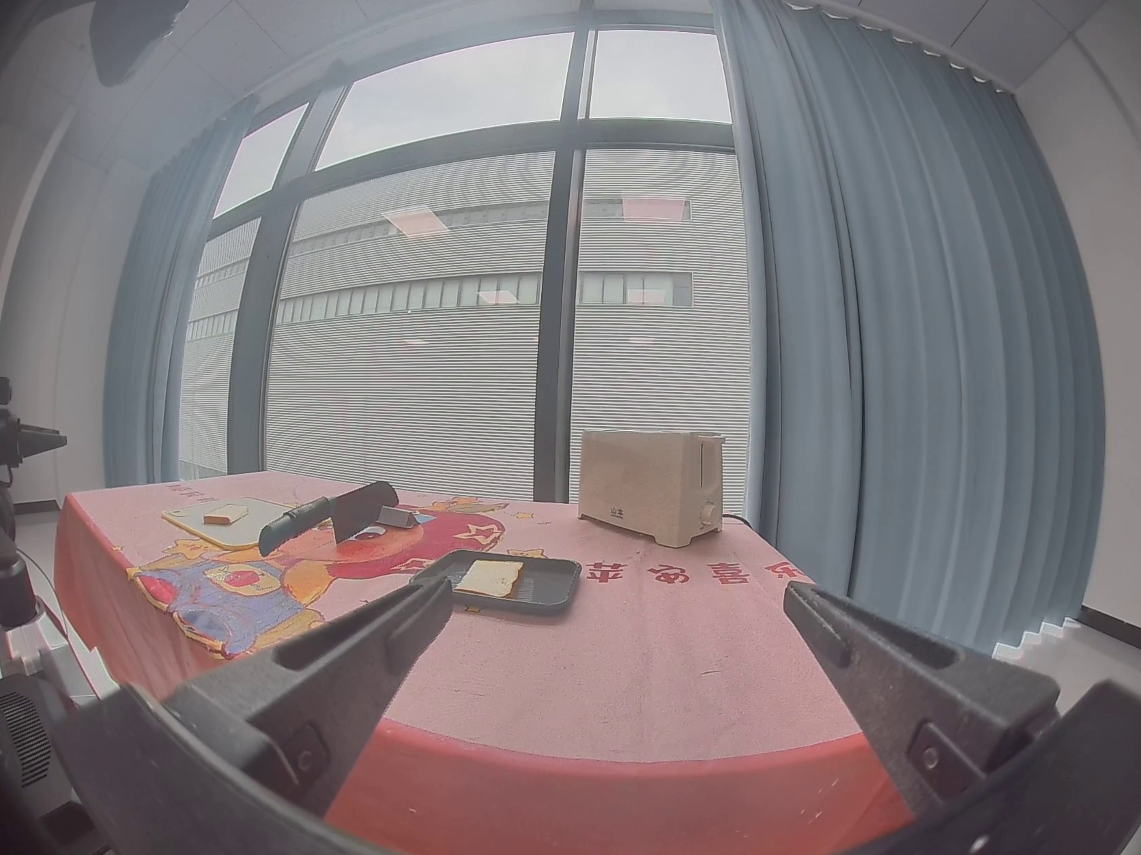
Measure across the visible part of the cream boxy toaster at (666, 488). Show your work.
Physical span ≈ 23.7 cm
Opposite edges: (579, 487), (721, 490)
Span in the image = √((721 − 579)² + (490 − 487)²) = 142 px
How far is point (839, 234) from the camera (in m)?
0.809
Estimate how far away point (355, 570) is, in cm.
31.8
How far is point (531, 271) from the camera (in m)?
1.163
